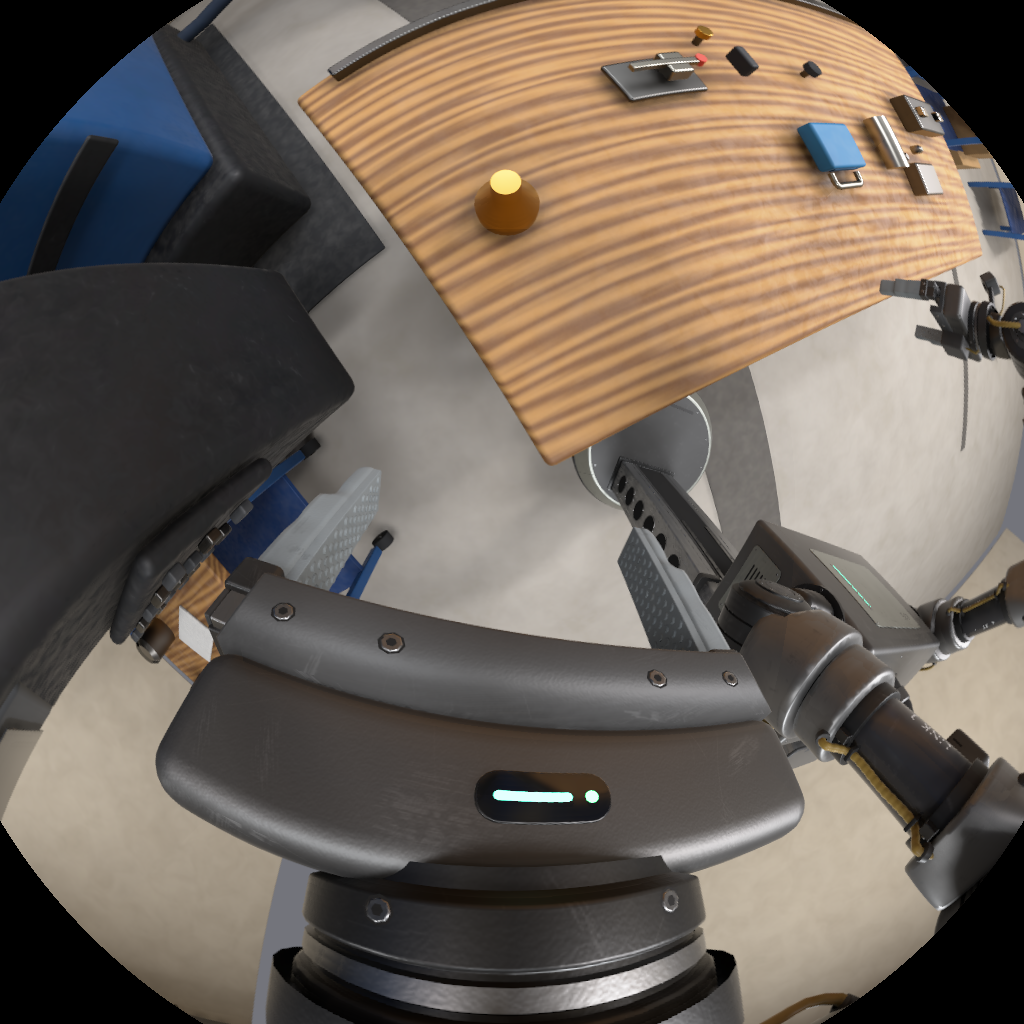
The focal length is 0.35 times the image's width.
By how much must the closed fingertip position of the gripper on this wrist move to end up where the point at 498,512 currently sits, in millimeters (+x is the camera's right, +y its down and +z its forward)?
(-58, -1, 1452)

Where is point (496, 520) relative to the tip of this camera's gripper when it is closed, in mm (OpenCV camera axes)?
(-68, 35, 1472)

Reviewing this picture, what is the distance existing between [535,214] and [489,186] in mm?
78

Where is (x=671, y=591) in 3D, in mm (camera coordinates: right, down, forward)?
(55, 28, 115)

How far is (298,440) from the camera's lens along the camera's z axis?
0.807 metres

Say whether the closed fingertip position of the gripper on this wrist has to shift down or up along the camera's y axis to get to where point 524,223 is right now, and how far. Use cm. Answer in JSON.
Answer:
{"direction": "up", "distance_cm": 39.3}

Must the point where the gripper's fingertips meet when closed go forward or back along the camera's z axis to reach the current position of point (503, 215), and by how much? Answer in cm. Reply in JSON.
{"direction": "forward", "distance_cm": 20.2}

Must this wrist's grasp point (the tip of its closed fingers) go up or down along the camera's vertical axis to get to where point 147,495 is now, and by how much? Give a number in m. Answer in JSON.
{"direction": "up", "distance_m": 0.021}

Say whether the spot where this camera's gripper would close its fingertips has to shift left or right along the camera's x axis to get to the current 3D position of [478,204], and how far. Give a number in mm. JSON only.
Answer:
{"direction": "left", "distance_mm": 43}

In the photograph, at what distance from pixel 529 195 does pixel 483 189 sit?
2.43 inches

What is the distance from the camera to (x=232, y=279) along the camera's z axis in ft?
1.557

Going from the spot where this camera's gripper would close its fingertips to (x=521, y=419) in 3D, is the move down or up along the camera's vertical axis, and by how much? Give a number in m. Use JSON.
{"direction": "up", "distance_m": 0.149}

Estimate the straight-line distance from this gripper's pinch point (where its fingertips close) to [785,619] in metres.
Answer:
0.269

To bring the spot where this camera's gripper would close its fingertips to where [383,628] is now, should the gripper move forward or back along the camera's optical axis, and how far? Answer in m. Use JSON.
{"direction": "back", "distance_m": 0.095}

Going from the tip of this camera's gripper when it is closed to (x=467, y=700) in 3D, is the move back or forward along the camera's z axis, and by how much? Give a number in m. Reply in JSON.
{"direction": "back", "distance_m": 0.103}

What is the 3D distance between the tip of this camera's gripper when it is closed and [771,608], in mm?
278

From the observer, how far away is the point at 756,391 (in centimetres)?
129.9

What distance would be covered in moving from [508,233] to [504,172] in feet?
0.372

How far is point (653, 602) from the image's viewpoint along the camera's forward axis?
0.123m

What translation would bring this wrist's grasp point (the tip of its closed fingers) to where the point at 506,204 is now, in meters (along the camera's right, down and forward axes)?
(-0.005, -0.384, 0.180)
